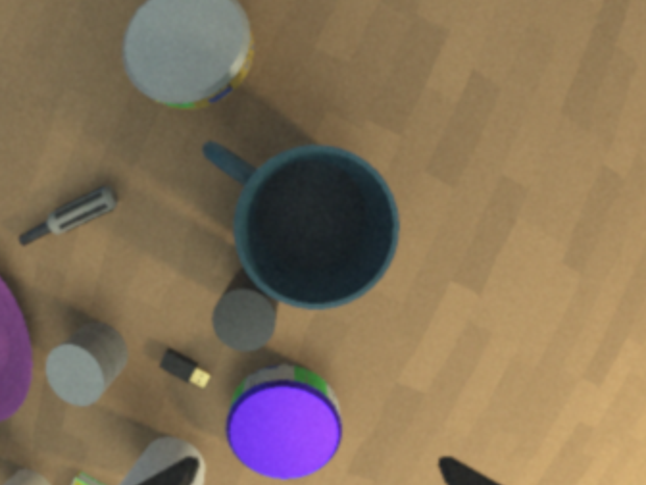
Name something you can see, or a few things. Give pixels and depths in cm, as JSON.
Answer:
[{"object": "can", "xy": [283, 422], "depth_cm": 29.8}, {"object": "USB stick", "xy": [183, 368], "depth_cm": 31.4}, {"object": "screwdriver", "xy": [74, 214], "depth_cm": 28.7}, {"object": "mug", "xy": [312, 224], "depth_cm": 31.2}, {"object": "cylinder", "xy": [245, 314], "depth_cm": 24.3}]

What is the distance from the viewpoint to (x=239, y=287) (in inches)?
9.68

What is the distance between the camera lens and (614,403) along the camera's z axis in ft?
1.162

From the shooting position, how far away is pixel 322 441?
0.302 meters

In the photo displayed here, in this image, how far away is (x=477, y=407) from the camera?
13.53 inches

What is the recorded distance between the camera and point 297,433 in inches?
11.81

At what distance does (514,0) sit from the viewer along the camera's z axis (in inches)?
11.85

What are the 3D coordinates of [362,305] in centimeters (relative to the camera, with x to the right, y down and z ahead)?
(2.9, 4.5, 32.6)

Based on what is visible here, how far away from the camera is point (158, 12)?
25.7 cm

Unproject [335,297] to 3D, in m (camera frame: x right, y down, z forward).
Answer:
(0.006, 0.028, 0.234)

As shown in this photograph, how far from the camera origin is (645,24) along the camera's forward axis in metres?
0.307
